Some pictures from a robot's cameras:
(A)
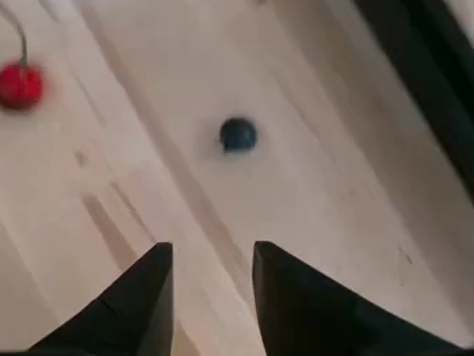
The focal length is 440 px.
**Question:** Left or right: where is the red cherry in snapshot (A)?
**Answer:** Left.

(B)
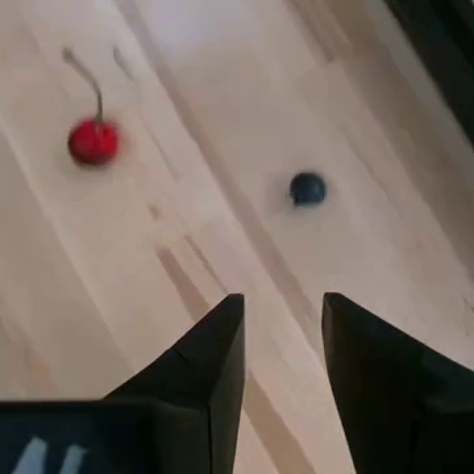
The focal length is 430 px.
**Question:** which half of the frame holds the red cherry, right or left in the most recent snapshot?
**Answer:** Left.

